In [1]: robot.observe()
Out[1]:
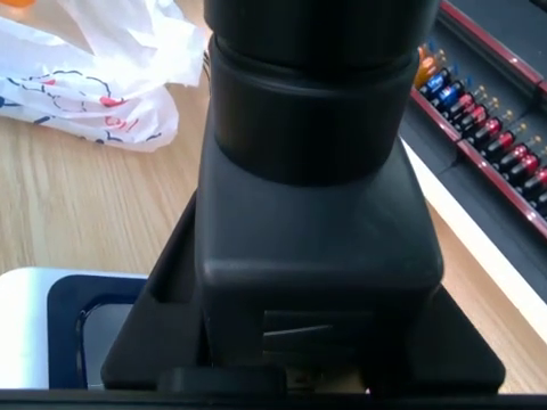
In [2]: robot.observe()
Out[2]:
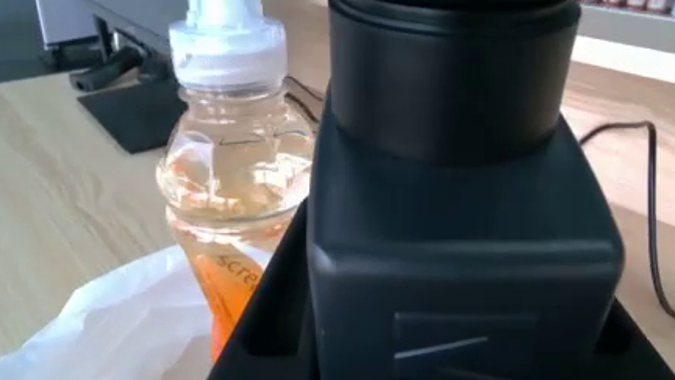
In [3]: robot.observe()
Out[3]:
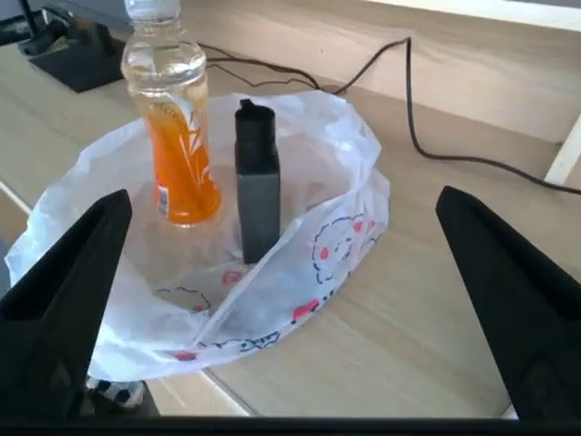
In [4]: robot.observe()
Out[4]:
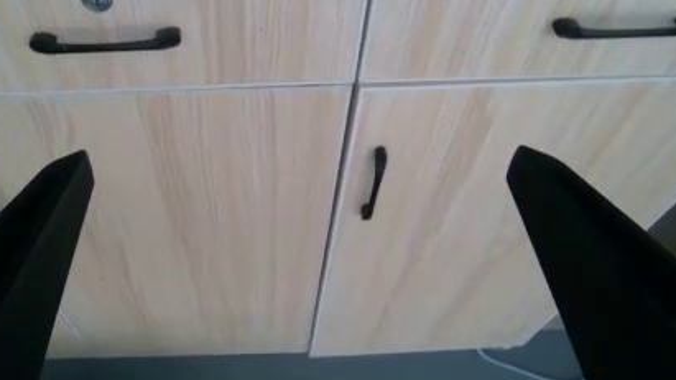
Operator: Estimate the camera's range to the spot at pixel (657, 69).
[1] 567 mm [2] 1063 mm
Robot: 1
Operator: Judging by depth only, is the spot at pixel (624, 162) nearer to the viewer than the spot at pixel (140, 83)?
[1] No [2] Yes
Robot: 1
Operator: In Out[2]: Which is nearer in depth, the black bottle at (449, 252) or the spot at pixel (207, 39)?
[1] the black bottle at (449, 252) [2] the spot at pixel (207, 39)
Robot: 1
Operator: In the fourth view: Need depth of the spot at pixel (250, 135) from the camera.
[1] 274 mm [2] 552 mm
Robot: 2
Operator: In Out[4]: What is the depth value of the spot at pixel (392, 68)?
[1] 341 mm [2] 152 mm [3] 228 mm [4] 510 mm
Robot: 4
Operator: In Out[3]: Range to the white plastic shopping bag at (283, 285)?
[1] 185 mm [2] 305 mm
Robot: 2
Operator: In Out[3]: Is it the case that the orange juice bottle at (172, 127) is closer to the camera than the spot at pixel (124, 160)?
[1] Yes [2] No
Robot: 1
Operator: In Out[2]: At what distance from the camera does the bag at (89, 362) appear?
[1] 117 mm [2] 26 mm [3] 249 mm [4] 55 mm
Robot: 3
